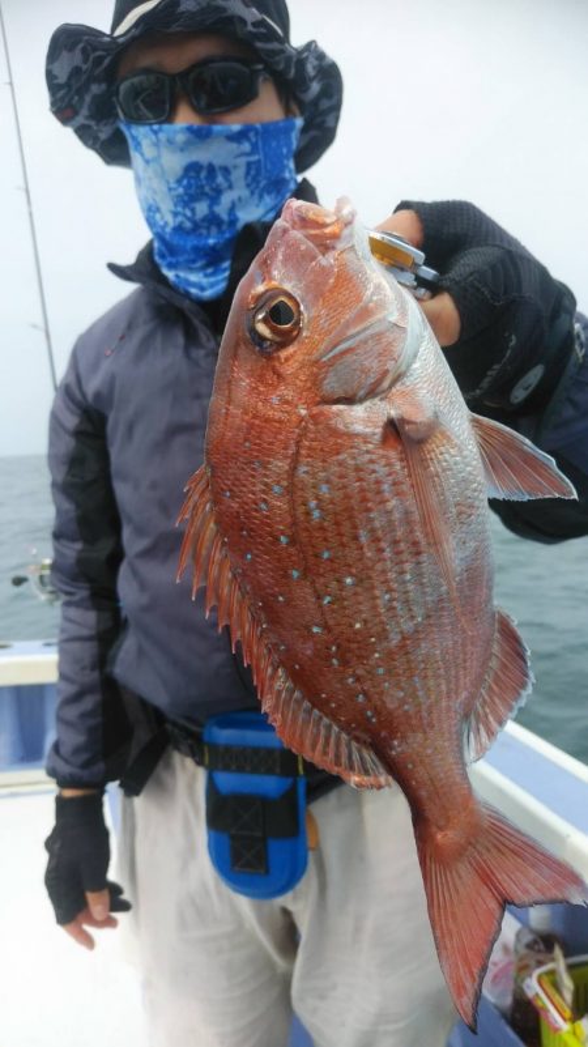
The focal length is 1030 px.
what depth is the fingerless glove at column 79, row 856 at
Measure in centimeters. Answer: approximately 102.2 centimeters
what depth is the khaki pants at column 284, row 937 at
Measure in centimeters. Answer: approximately 98.9 centimeters
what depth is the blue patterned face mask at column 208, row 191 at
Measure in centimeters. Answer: approximately 96.6 centimeters
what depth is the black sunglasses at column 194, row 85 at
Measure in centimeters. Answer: approximately 92.7 centimeters
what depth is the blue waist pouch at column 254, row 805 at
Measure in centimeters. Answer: approximately 92.4 centimeters
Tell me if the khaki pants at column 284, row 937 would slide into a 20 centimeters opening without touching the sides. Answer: no
